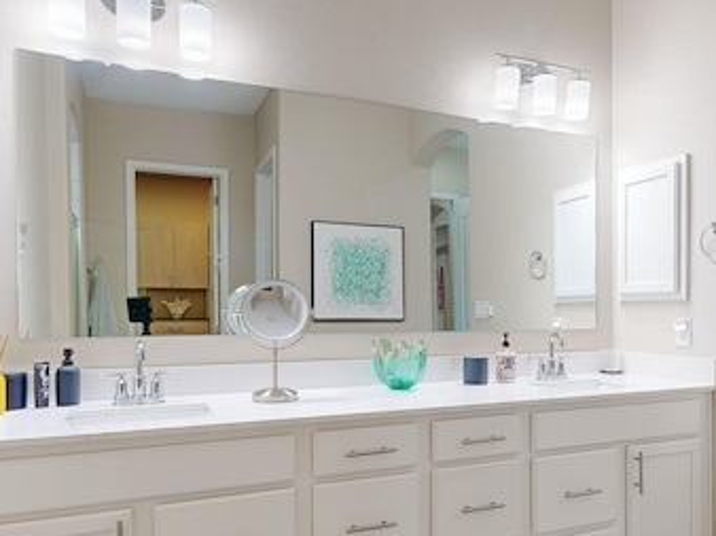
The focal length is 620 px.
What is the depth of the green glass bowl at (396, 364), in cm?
222.3
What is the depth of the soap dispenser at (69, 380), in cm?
184.8
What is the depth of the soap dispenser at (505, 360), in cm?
247.9
